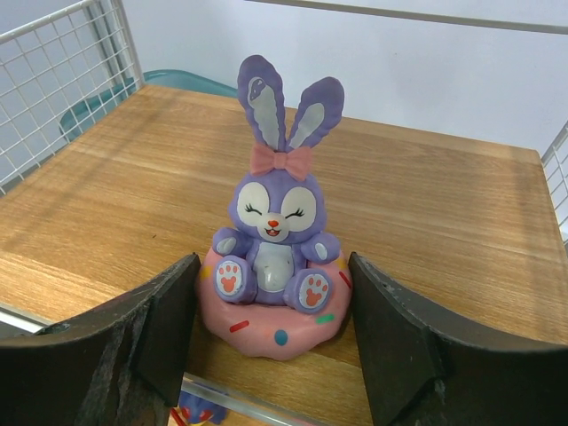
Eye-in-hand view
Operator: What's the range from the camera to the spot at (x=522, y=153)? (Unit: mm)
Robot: 219 millimetres
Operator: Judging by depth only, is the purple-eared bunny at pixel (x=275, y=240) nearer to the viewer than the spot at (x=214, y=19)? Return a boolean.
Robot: true
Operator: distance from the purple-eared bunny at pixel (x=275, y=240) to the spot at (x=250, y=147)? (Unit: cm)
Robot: 11 centimetres
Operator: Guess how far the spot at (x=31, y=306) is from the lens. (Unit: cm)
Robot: 15 centimetres
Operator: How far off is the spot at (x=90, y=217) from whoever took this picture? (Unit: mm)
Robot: 183 millimetres
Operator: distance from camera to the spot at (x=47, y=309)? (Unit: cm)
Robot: 15 centimetres
